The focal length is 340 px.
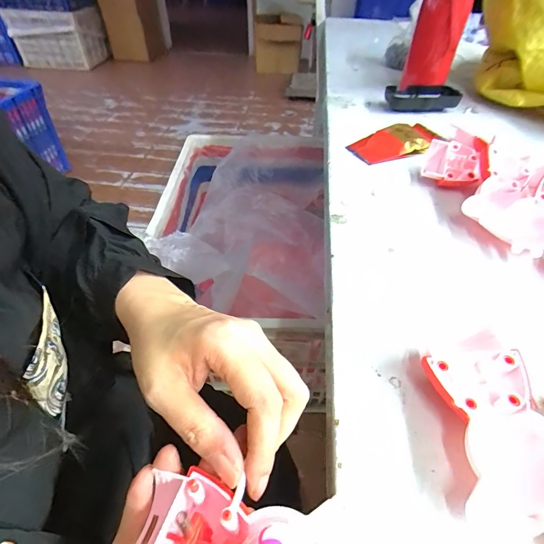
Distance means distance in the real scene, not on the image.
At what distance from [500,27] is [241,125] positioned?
7.370ft

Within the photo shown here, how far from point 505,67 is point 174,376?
678 millimetres

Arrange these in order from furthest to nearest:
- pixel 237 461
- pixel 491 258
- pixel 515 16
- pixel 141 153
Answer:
pixel 141 153 → pixel 515 16 → pixel 491 258 → pixel 237 461

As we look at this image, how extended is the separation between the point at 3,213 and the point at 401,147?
1.313 feet

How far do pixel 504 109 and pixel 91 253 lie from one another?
2.010 ft

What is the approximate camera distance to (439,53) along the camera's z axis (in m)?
0.527

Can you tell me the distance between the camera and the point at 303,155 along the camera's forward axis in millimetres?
1238

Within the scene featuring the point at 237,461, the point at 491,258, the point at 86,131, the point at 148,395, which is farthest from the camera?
the point at 86,131

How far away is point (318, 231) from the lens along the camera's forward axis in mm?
748

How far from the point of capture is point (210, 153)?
1.273m

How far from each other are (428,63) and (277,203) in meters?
0.369

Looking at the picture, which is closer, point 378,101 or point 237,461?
point 237,461

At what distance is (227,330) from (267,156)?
1.166m

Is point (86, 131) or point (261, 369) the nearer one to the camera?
point (261, 369)

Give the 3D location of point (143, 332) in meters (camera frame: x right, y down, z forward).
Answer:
(-0.078, 0.037, 0.206)

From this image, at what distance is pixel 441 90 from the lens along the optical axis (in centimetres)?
53.5

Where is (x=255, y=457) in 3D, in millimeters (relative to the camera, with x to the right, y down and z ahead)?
(-8, 89, 162)

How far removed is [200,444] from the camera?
0.540 ft

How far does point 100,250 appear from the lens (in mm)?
269

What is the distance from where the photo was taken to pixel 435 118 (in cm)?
54.5

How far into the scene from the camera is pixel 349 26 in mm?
1116

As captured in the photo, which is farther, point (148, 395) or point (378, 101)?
point (378, 101)

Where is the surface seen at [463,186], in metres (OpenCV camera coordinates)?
(0.204, -0.091, 0.360)
